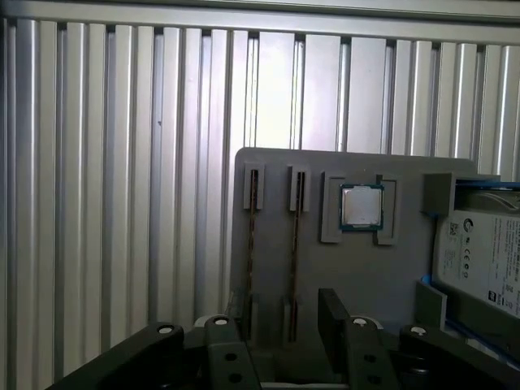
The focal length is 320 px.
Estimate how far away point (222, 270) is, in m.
0.279
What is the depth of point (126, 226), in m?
0.276
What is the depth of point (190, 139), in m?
0.274
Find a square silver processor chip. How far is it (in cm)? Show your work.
Pixel: (361, 201)
Opposite edges: (361, 185), (361, 227)
Span in the image = 227 - 185 = 42 px
Physical span ≈ 3.4 cm
Depth = focal length * physical span / span in the image = 320 * 3.4 / 42 = 25.9 cm
